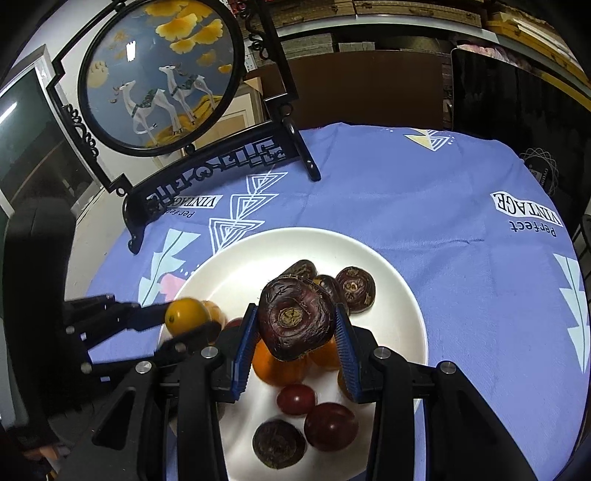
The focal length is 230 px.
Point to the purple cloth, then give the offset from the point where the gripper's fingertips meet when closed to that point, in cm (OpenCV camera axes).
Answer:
[424, 199], offset (16.9, -10.7, 13.4)

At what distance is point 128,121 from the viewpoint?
0.846 feet

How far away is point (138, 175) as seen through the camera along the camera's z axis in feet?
3.48

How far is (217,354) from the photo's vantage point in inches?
2.93

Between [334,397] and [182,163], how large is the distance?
409 millimetres

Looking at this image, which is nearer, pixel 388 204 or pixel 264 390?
pixel 264 390

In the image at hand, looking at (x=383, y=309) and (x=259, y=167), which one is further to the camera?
(x=259, y=167)

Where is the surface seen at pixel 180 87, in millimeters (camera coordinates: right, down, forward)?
(-180, -254, 249)

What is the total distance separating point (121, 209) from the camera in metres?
1.01

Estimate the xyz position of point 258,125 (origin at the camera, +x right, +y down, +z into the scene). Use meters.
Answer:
(-0.065, -0.210, 0.334)

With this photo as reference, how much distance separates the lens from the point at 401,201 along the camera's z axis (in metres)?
0.27

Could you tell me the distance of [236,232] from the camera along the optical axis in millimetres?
316

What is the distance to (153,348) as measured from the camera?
0.765 feet

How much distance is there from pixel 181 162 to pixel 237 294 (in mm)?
269

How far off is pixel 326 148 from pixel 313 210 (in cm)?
17.4

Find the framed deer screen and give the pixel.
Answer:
(159, 77)

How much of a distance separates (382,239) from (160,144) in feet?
1.25

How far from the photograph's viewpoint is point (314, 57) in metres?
0.70

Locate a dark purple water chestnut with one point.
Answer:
[295,318]

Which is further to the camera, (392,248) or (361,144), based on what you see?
(361,144)
